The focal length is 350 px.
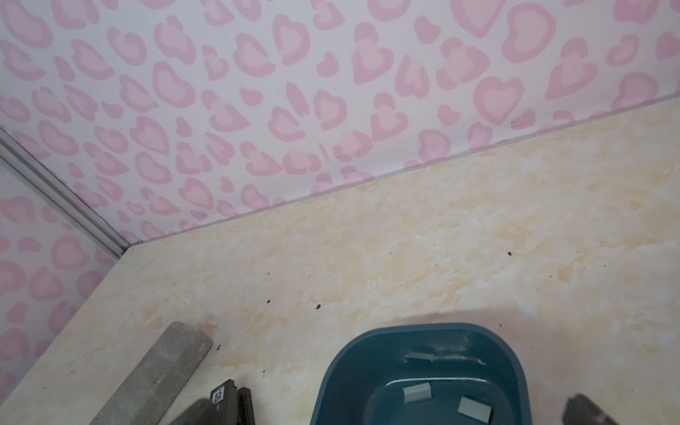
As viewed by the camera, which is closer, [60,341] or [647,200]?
[647,200]

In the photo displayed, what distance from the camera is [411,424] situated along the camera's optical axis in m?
0.297

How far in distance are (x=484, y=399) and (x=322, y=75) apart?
468 mm

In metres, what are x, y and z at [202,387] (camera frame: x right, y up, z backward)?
(-0.165, -0.202, -0.457)

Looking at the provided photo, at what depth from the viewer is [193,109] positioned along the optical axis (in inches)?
25.56

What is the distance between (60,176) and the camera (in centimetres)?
82.8

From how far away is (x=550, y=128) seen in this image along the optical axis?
20.16 inches

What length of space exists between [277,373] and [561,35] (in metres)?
0.543

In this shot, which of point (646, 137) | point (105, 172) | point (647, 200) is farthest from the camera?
point (105, 172)

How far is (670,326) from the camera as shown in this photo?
0.250 m

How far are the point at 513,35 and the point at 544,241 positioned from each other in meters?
0.274

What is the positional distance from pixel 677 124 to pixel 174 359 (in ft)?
2.250

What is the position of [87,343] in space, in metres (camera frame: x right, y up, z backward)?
(-0.421, -0.210, -0.658)

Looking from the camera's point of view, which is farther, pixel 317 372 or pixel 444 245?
pixel 444 245

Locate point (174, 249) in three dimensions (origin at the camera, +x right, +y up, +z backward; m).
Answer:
(-0.328, -0.072, -0.767)

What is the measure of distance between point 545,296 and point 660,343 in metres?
0.093

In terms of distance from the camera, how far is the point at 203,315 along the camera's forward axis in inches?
22.04

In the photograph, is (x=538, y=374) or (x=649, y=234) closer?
(x=538, y=374)

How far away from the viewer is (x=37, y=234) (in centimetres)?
81.2

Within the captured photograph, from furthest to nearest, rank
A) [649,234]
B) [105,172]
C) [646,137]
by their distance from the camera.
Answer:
[105,172]
[646,137]
[649,234]

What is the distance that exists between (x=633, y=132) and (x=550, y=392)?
349 mm

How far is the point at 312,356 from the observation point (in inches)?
16.08

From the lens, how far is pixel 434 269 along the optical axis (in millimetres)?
409
